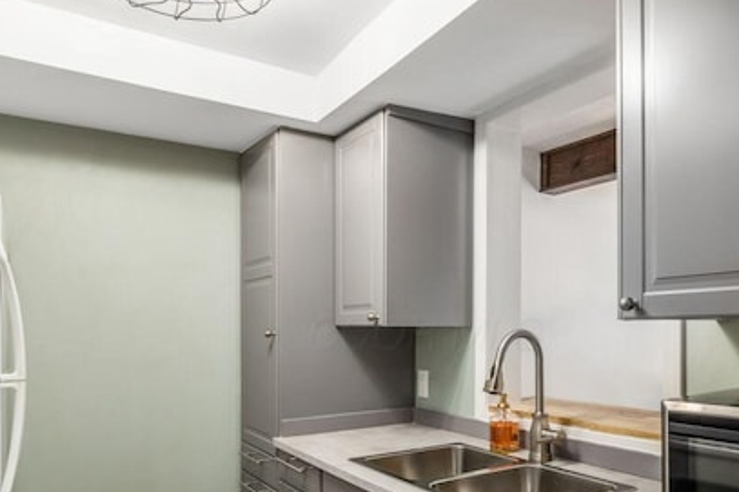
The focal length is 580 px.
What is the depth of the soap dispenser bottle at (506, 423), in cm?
205.9
